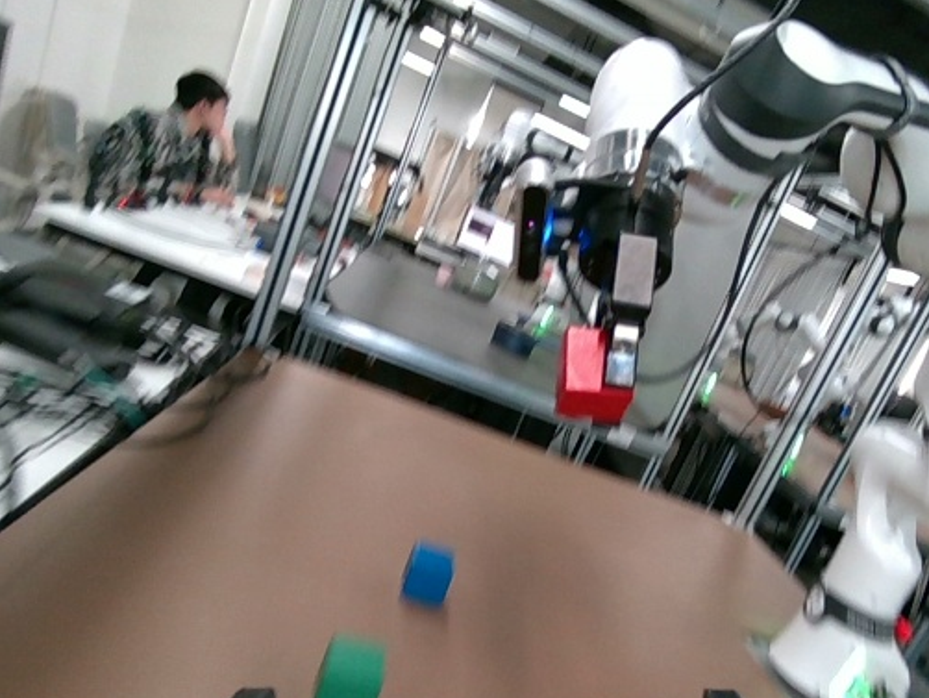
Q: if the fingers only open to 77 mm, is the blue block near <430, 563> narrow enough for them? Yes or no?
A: yes
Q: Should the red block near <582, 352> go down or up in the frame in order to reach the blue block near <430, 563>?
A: down
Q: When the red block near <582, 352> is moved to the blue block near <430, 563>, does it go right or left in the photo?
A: left
